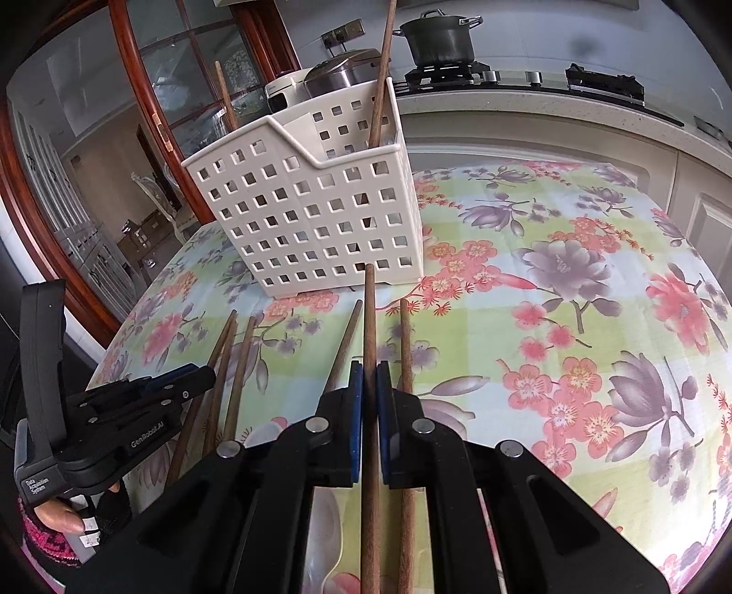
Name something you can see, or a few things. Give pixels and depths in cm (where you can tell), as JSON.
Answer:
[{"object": "pot", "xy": [438, 36]}, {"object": "basket", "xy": [316, 214], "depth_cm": 18.1}]

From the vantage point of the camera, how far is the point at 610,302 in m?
0.148

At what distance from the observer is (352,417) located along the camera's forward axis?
8.2 cm

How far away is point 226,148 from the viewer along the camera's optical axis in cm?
14.6

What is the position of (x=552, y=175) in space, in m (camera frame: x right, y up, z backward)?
(0.248, 0.170, -0.290)

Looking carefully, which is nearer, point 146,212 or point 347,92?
point 347,92

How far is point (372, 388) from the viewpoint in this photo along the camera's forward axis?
11.0 cm

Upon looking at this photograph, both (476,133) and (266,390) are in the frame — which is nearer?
(266,390)

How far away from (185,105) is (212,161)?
138.1cm

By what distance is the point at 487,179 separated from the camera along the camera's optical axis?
1.038 feet

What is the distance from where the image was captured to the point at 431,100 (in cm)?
46.6

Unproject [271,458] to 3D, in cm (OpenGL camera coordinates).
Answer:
(-2.5, -4.0, -6.2)

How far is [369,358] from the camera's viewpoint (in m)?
0.122

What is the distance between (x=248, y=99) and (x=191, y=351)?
1.548 meters

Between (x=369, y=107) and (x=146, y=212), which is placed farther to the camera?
(x=146, y=212)

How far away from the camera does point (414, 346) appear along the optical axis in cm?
17.7

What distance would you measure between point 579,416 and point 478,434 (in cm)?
5.9

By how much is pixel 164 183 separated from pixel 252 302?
18.100ft
